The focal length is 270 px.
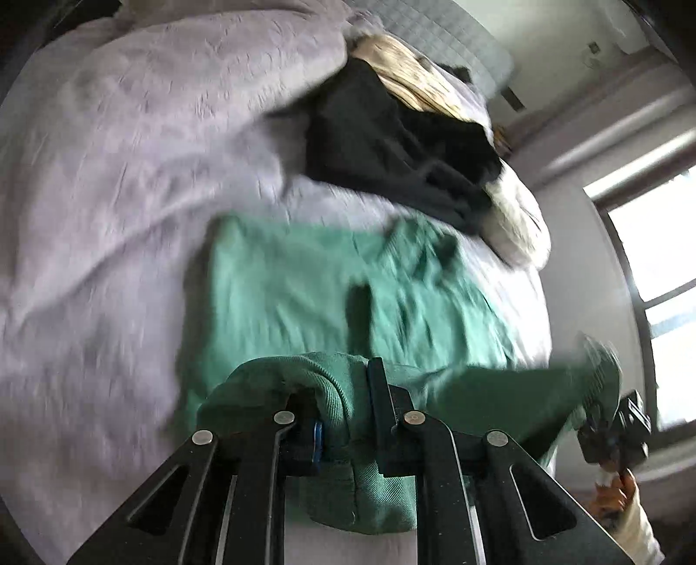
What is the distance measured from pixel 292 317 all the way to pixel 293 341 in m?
0.026

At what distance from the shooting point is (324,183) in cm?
36.9

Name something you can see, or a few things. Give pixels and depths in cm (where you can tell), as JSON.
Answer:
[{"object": "folded black garment", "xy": [392, 144]}, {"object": "window", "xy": [653, 278]}, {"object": "green shirt", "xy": [305, 296], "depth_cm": 28.4}, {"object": "lilac bedspread", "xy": [109, 174]}]

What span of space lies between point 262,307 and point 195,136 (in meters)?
0.264

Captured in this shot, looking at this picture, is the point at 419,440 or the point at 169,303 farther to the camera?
the point at 169,303

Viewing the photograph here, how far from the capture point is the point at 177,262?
0.776 ft

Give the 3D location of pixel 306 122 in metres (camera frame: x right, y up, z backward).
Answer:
(-0.074, 0.311, -0.406)

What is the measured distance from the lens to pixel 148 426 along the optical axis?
176 mm

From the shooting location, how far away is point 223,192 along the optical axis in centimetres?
29.3

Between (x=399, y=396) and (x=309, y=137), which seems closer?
(x=399, y=396)

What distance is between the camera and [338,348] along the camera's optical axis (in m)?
0.277

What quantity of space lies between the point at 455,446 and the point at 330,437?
0.136 ft

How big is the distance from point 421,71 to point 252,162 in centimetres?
59.6

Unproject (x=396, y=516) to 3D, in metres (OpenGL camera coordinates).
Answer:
(0.018, -0.084, -0.075)

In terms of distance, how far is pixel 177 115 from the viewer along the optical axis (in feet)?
0.824

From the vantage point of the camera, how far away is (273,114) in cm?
38.2

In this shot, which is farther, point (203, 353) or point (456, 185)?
point (456, 185)

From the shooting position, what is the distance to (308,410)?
83mm
